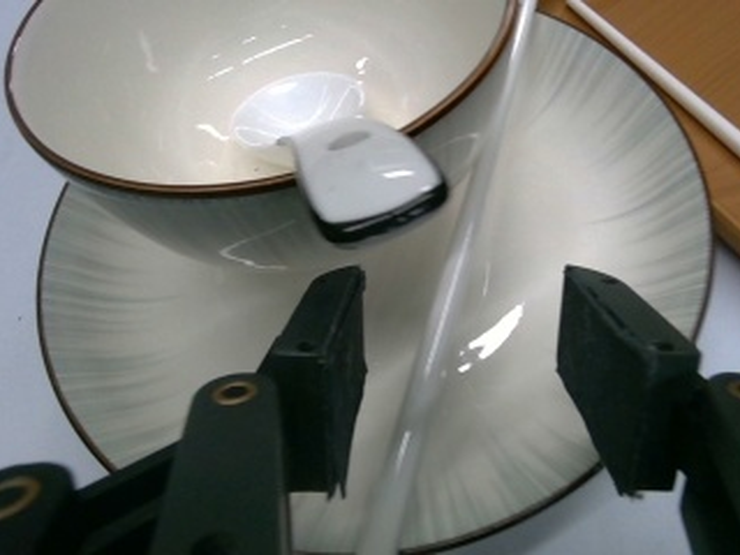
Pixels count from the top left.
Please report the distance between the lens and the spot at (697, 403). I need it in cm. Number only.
6.4
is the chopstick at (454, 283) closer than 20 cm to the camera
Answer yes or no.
Yes
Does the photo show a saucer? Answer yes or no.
Yes
